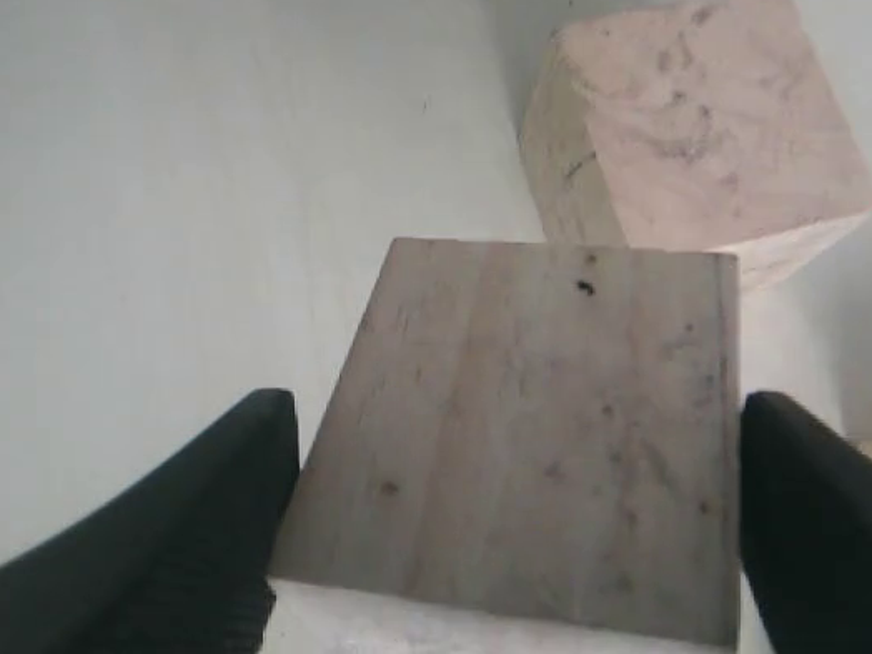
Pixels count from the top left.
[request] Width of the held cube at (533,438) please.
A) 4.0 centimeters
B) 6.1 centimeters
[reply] B
